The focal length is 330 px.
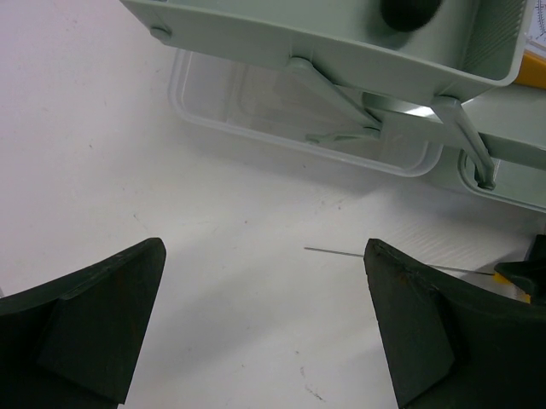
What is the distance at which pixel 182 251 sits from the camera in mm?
364

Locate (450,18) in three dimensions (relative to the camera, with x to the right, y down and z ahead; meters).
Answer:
(0.085, -0.093, 0.160)

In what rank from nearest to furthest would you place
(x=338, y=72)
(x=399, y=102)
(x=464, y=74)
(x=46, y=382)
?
(x=46, y=382)
(x=464, y=74)
(x=338, y=72)
(x=399, y=102)

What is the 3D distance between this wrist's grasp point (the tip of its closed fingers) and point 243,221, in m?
0.213

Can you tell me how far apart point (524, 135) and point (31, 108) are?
467 millimetres

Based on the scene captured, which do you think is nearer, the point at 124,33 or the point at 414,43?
the point at 414,43

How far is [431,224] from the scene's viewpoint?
355mm

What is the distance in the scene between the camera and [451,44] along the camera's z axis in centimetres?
16.0

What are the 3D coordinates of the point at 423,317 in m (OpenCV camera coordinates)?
(0.040, 0.029, 0.089)

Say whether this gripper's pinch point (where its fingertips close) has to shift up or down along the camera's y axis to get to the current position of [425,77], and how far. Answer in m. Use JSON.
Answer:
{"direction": "up", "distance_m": 0.071}

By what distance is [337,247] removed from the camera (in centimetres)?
35.8

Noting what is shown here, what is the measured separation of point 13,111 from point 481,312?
46.7 centimetres

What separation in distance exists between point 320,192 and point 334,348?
16.9 cm

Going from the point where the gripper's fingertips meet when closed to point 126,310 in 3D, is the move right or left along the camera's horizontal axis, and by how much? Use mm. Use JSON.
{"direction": "left", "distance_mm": 45}

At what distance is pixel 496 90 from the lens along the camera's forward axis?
22.6 centimetres

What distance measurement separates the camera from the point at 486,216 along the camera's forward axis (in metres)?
0.352

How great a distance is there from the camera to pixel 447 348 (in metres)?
0.077

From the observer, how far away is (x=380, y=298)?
127 mm

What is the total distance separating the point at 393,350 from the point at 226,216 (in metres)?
0.269

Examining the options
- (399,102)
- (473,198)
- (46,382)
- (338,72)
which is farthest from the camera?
(473,198)

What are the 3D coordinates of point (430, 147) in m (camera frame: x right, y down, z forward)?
(0.119, -0.047, 0.254)

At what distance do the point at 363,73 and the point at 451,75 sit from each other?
37 mm

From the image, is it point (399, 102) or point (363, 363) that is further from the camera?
point (363, 363)

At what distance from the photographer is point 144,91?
1.185ft

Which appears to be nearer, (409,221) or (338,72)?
(338,72)

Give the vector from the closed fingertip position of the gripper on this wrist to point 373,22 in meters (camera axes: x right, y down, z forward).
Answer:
(0.054, -0.107, 0.012)

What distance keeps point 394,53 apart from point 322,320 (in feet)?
0.967
